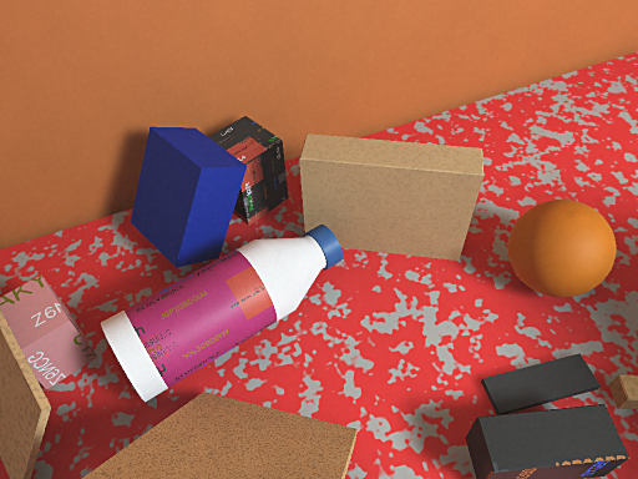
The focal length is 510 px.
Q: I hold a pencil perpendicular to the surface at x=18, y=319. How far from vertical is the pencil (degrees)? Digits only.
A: 0
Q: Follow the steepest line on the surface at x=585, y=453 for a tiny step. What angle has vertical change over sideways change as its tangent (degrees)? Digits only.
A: 0
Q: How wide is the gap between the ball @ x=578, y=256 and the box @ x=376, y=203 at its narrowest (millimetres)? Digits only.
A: 29
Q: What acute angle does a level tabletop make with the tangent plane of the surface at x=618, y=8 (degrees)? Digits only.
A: 90
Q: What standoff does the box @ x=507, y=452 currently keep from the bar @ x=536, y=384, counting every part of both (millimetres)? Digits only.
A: 11
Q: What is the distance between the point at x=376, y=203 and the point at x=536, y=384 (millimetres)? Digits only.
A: 153
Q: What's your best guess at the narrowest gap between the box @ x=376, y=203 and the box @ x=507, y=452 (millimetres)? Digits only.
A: 129
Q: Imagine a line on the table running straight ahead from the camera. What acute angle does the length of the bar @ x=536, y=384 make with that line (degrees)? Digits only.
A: 78
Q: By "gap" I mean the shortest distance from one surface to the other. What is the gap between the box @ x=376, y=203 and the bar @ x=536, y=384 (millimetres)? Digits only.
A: 93
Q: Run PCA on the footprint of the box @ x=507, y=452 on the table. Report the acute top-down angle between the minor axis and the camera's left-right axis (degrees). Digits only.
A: 87
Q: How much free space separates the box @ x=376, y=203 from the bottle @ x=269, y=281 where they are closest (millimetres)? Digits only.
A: 8
